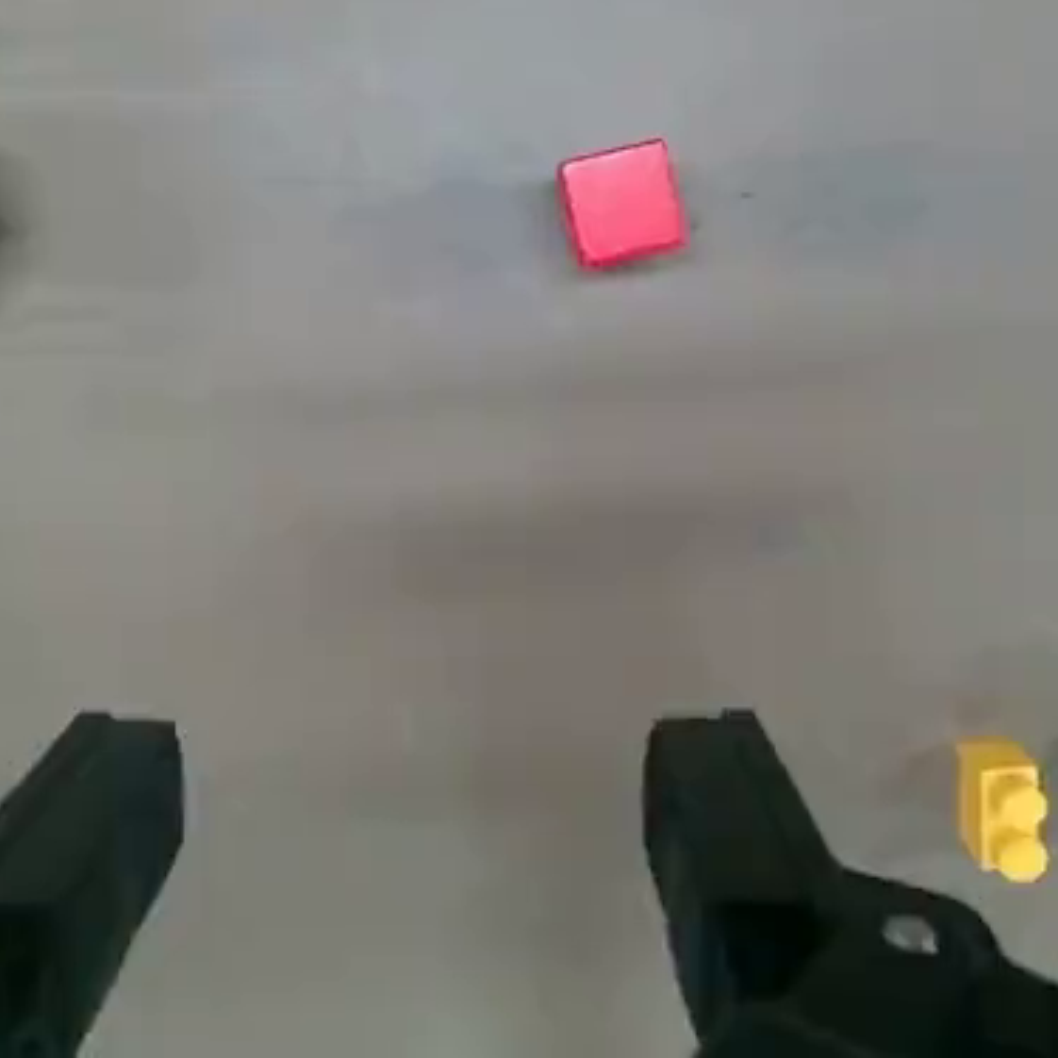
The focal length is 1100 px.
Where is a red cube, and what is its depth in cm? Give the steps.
Pixel: (623, 202)
Edge pixels: (565, 219), (678, 191)
Size in the image = sqrt((678 - 565)**2 + (219 - 191)**2) = 116 px
Physical size ~ 5.2 cm
Depth = focal length * physical size / size in the image = 1100 * 5.2 / 116 = 49.3 cm
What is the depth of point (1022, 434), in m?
0.612
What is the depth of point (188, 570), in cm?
63.4
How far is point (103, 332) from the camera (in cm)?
61.3
